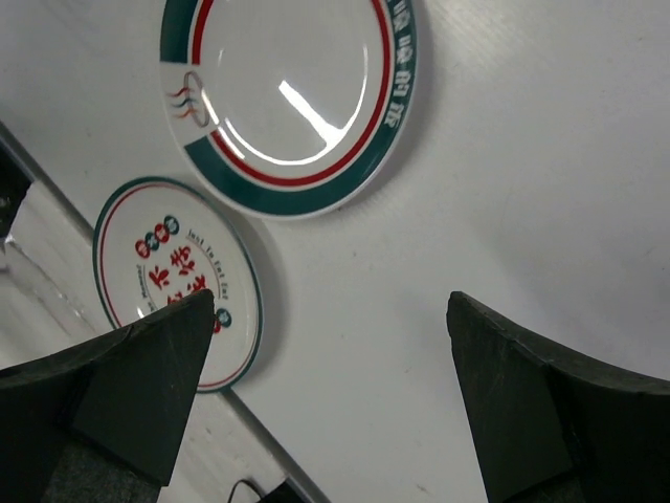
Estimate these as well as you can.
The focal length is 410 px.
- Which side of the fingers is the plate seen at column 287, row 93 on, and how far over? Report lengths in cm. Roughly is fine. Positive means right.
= -4
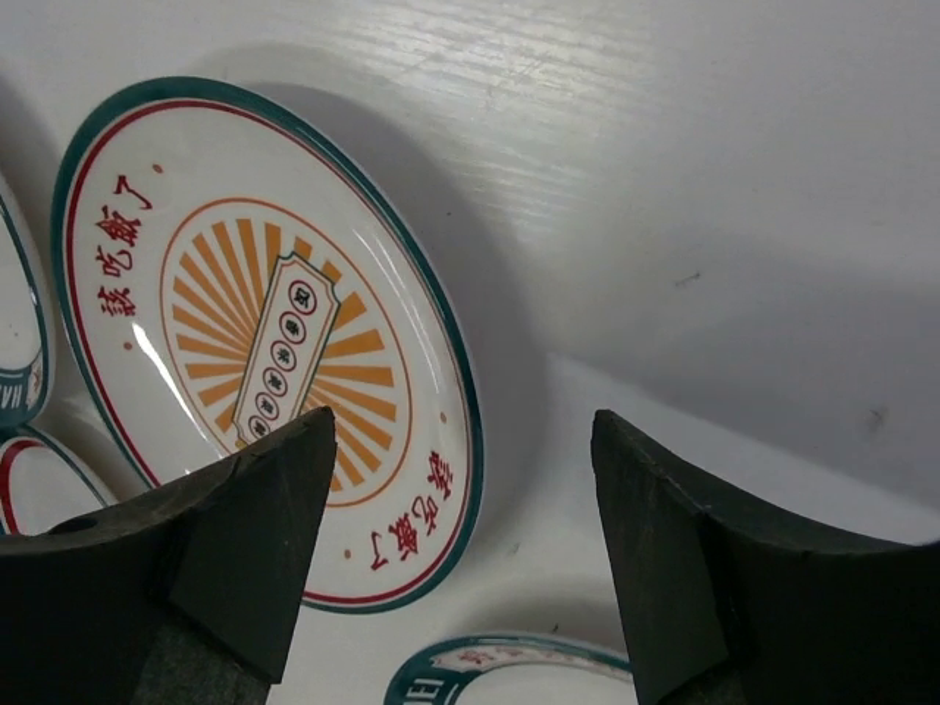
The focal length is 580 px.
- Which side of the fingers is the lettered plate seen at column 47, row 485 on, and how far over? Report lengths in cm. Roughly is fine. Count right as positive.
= -27
